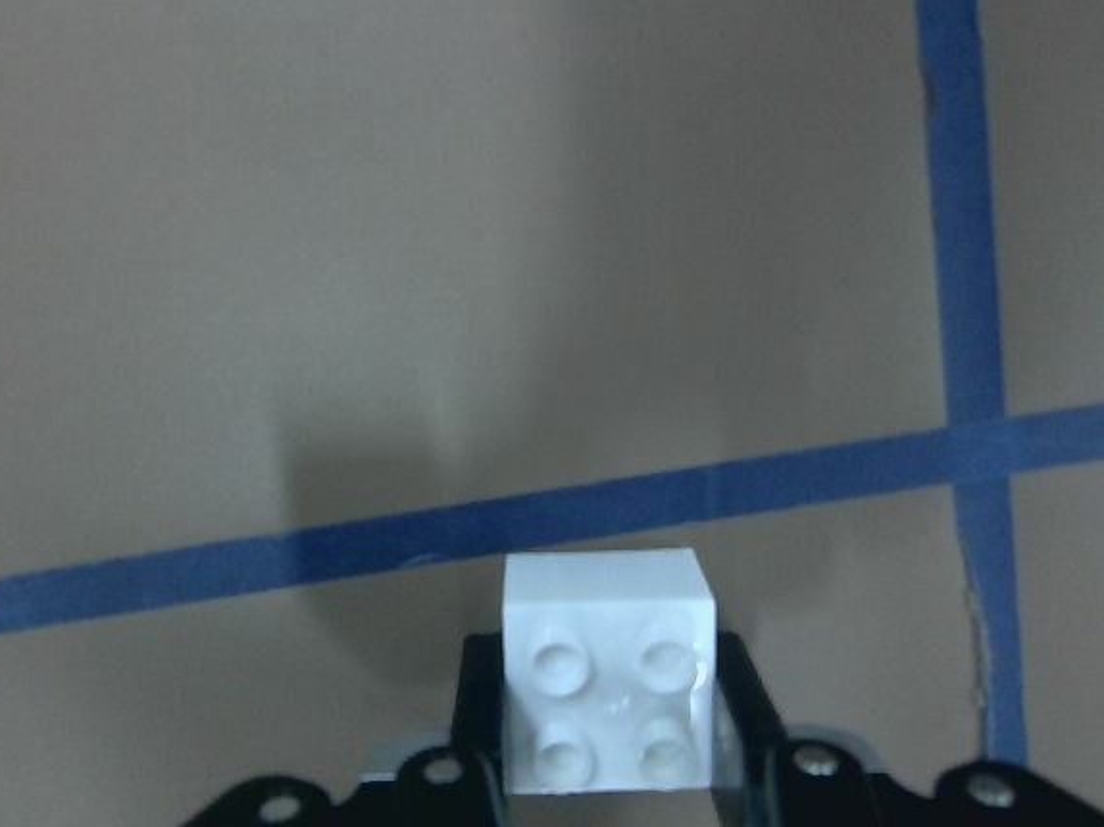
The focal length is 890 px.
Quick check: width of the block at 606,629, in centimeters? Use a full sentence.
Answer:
The estimated width of the block at 606,629 is 3.2 centimetres.
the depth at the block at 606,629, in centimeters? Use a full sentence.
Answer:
The camera sees the block at 606,629 at a depth of 13.8 centimetres.
